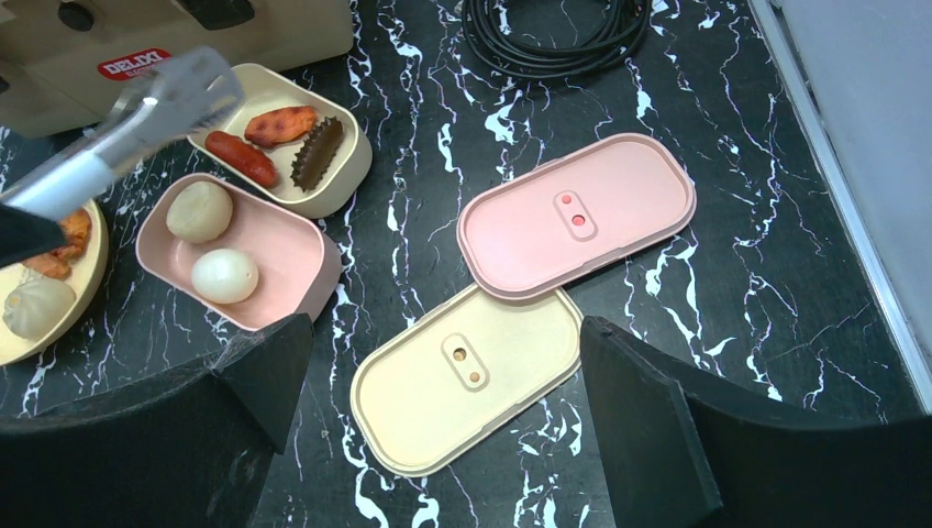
Nudging the white egg at pixel x=224, y=272 sideways with fingers on its right side in the camera's view: away from the gripper or toward the gripper?
away from the gripper

If the camera panned left, would the white egg at pixel x=224, y=272's distance from the centre of the view grow?
no

